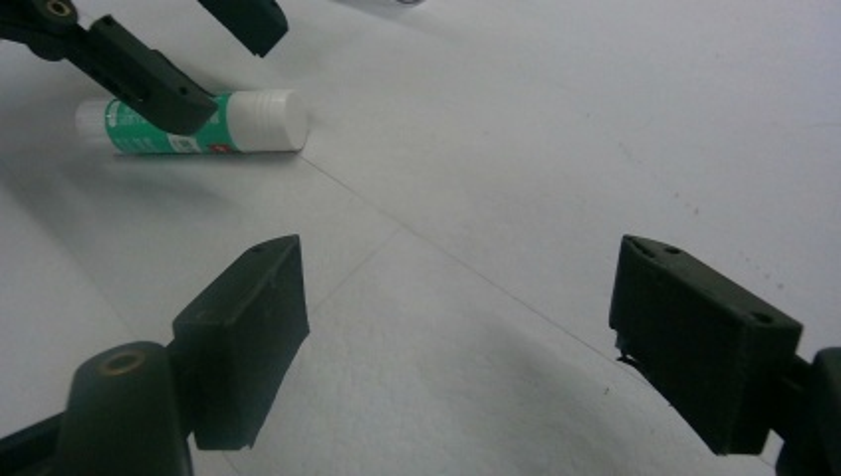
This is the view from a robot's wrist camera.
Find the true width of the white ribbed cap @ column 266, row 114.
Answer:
Probably around 3.2 centimetres.
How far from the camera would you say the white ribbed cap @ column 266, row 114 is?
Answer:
Roughly 17.8 centimetres from the viewpoint.
